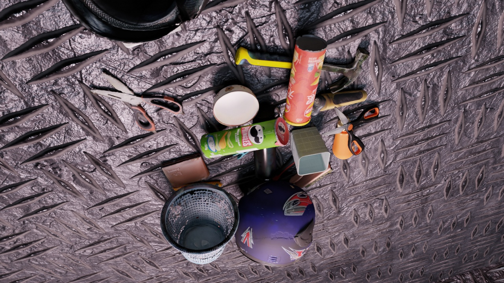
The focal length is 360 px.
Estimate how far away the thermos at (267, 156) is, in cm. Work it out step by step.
Edges: (265, 102), (268, 179)
True size across the view ≈ 22.0 cm
Size in pixels = √((268 − 265)² + (179 − 102)²) = 77 px
Distance = focal length × true size / size in pixels = 360 × 22.0 / 77 = 102.9 cm
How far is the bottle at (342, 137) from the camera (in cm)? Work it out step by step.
Edges: (339, 120), (347, 159)
True size across the view ≈ 12.1 cm
Size in pixels = √((347 − 339)² + (159 − 120)²) = 40 px
Distance = focal length × true size / size in pixels = 360 × 12.1 / 40 = 108.9 cm
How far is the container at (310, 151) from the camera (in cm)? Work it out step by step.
Edges: (305, 127), (316, 173)
True size across the view ≈ 13.6 cm
Size in pixels = √((316 − 305)² + (173 − 127)²) = 47 px
Distance = focal length × true size / size in pixels = 360 × 13.6 / 47 = 104.2 cm
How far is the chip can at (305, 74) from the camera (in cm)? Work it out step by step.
Edges: (313, 35), (295, 126)
True size across the view ≈ 21.7 cm
Size in pixels = √((313 − 295)² + (126 − 35)²) = 93 px
Distance = focal length × true size / size in pixels = 360 × 21.7 / 93 = 84.0 cm
